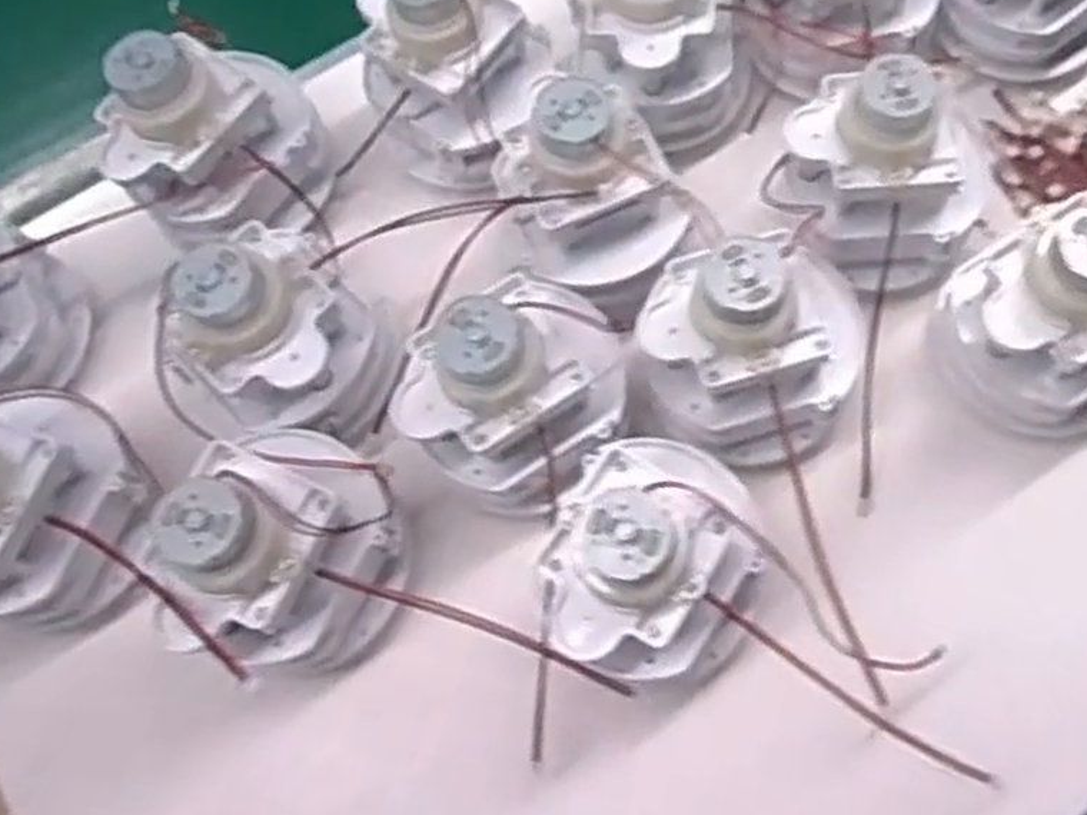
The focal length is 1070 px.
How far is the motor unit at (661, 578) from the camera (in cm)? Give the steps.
Edge pixels: (642, 437), (642, 689)
True size ≈ 7.3 cm
Apparent size = 689 − 437 = 252 px
Depth = focal length × true size ÷ apparent size = 1070 × 7.3 ÷ 252 = 31.0 cm
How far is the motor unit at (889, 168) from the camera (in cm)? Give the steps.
Edge pixels: (799, 106), (956, 264)
True size ≈ 7.4 cm
Apparent size = √((956 − 799)² + (264 − 106)²) = 223 px
Depth = focal length × true size ÷ apparent size = 1070 × 7.4 ÷ 223 = 35.5 cm
